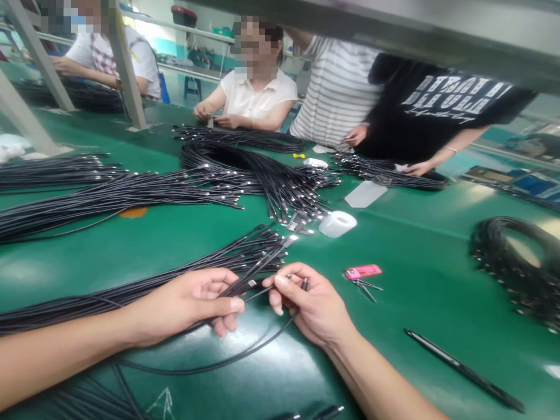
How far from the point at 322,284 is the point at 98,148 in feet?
2.295

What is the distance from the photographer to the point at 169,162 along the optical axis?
50.9 centimetres

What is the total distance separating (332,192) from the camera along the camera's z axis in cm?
67.0

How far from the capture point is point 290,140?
2.949ft

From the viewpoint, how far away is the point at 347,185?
29.42 inches

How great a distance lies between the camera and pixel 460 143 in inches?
35.57

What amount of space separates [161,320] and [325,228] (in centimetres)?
37.8

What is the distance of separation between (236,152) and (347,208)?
0.412 meters

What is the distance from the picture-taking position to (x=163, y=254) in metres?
0.288

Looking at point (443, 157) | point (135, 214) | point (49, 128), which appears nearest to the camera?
point (135, 214)

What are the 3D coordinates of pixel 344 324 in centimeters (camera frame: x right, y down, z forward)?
(7.5, 18.2, 23.4)

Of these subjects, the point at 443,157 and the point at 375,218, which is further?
the point at 443,157

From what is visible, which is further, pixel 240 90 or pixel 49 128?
pixel 240 90

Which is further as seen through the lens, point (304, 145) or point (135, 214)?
point (304, 145)

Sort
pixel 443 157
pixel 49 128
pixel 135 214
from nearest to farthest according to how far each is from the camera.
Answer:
1. pixel 135 214
2. pixel 49 128
3. pixel 443 157

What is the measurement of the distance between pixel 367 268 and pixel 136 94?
89.0cm

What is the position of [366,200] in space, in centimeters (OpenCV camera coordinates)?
(24.5, -3.5, 58.3)

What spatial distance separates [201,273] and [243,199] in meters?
0.285

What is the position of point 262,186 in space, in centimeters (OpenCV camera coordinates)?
(-4.9, -8.5, 50.2)

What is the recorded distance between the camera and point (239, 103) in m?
0.960

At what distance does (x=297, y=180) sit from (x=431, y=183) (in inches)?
27.20

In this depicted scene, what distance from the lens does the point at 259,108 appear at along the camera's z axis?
37.94 inches

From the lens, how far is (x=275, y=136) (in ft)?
3.041
